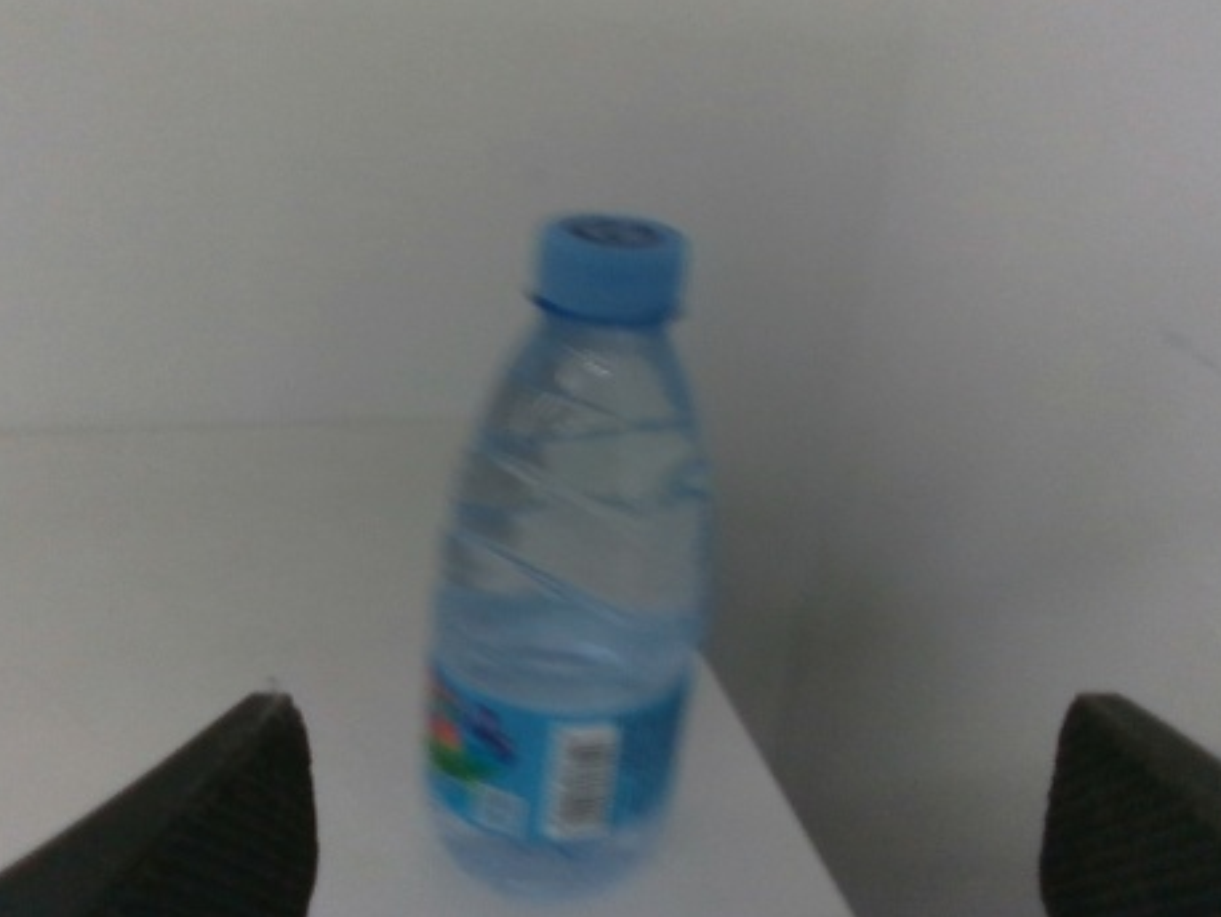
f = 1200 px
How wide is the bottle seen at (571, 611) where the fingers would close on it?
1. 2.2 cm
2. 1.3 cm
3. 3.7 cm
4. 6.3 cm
4.
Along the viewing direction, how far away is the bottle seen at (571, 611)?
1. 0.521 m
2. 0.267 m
2.
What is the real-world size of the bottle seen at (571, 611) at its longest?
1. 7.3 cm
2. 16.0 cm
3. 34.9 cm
2.
